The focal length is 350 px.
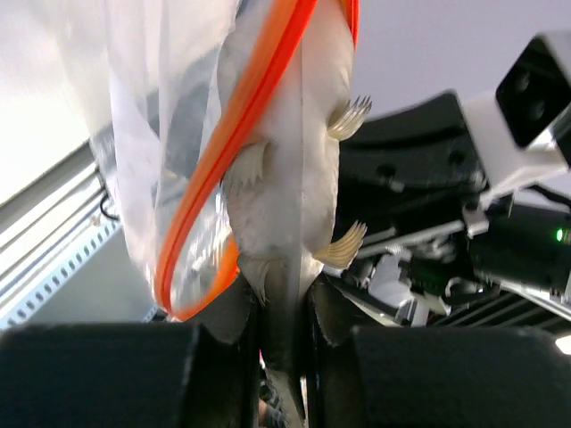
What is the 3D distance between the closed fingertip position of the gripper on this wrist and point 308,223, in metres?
0.051

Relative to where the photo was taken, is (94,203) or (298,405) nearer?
(298,405)

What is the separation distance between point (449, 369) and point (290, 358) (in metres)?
0.079

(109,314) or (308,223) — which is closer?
(308,223)

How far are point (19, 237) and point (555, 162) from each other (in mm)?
412

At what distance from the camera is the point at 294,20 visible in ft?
0.284

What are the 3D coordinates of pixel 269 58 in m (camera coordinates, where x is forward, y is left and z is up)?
(0.090, 0.004, 0.040)

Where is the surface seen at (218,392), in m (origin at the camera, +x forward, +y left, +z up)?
(0.054, 0.011, -0.028)

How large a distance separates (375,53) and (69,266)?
21.51 inches

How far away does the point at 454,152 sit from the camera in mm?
183

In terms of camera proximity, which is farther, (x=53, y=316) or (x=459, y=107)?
(x=53, y=316)

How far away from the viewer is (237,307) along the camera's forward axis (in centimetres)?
8.7

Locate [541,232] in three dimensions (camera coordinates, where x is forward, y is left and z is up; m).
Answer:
(0.211, -0.157, -0.013)

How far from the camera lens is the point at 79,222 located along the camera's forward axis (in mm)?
382

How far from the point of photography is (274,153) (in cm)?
10.1

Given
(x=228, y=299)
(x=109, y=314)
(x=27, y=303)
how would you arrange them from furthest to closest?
(x=109, y=314), (x=27, y=303), (x=228, y=299)

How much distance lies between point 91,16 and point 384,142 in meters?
0.218

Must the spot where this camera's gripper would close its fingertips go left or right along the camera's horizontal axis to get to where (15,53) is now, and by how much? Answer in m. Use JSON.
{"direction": "left", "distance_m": 0.182}

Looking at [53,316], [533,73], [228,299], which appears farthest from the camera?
[53,316]

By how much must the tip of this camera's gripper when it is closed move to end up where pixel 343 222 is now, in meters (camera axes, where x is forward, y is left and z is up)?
(0.051, -0.035, 0.012)

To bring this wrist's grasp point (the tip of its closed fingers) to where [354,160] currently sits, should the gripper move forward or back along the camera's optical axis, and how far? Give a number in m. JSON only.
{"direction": "forward", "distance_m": 0.035}

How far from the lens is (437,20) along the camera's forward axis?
0.501m

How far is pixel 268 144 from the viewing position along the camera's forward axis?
0.101m

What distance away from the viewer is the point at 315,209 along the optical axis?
0.335 feet

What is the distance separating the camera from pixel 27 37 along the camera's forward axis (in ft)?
0.777

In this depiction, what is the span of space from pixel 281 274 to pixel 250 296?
0.037 feet
